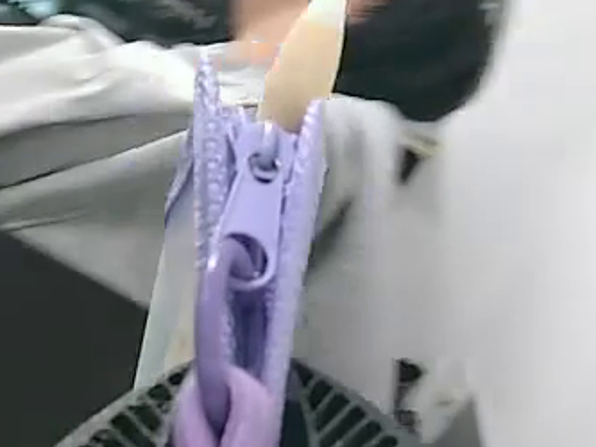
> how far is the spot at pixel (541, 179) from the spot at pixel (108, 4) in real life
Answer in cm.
Roughly 93.0 centimetres
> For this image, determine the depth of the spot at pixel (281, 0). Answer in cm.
Roughly 72.5 centimetres
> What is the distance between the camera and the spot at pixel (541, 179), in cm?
Roughly 165.8 centimetres
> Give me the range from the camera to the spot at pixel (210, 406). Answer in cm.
Roughly 11.9 centimetres
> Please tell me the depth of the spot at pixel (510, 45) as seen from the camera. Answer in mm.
Roughly 1718 millimetres
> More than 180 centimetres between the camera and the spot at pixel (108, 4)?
No
